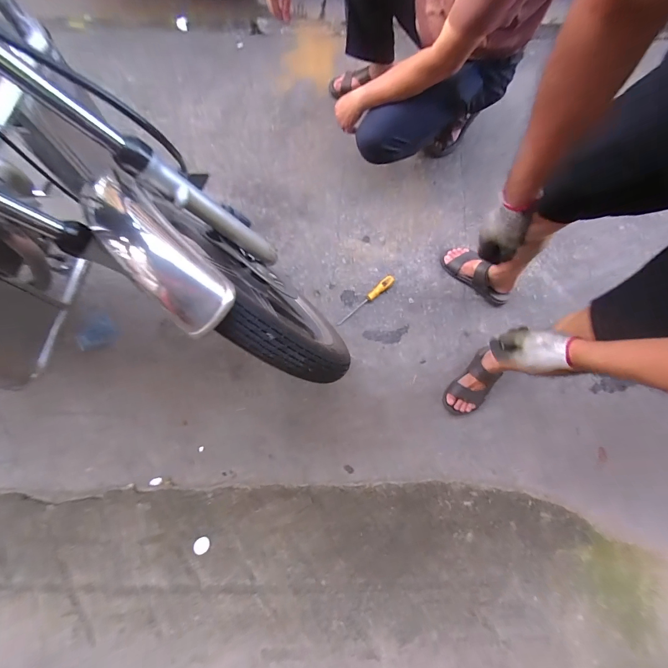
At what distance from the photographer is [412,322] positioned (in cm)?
117.1

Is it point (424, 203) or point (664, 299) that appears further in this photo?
point (424, 203)

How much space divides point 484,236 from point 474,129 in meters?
1.041

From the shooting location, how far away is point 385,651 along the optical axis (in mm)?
826

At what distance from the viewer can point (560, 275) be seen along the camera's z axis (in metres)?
1.258

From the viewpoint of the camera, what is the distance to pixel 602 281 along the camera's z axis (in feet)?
3.966

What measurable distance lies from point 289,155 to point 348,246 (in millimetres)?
506

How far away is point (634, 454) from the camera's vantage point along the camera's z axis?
3.478 ft

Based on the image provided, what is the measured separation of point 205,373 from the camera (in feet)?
3.612

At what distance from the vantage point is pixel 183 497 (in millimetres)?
1011

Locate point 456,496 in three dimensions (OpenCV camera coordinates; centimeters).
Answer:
(35.8, 47.5, 100.6)

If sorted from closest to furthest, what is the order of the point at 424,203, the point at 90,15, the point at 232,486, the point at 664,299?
the point at 664,299
the point at 232,486
the point at 424,203
the point at 90,15

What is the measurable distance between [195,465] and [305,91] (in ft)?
5.444

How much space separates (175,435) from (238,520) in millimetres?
317

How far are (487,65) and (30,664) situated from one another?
6.588ft

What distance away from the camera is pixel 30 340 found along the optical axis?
85.9cm

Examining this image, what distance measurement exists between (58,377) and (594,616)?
1.691m

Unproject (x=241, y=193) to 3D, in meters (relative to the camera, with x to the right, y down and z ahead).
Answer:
(-0.370, -0.566, 1.376)

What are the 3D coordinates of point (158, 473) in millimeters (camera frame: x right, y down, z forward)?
(-532, 422, 1038)

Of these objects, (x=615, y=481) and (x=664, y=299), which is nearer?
(x=664, y=299)

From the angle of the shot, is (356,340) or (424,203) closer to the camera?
(356,340)

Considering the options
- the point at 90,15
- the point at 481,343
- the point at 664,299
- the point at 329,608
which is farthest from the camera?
the point at 90,15

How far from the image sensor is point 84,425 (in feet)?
3.456
